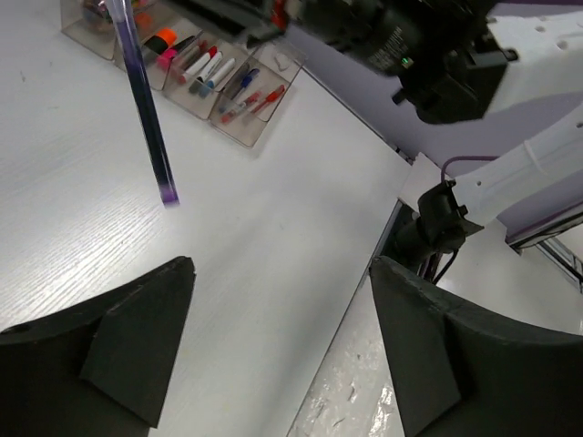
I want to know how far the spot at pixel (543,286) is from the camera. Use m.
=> 0.775m
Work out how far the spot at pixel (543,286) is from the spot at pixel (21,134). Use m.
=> 0.964m
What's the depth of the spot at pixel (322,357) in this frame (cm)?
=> 43.7cm
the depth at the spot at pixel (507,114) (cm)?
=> 68.3cm
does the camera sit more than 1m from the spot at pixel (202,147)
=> No
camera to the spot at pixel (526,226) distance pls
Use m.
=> 0.782m
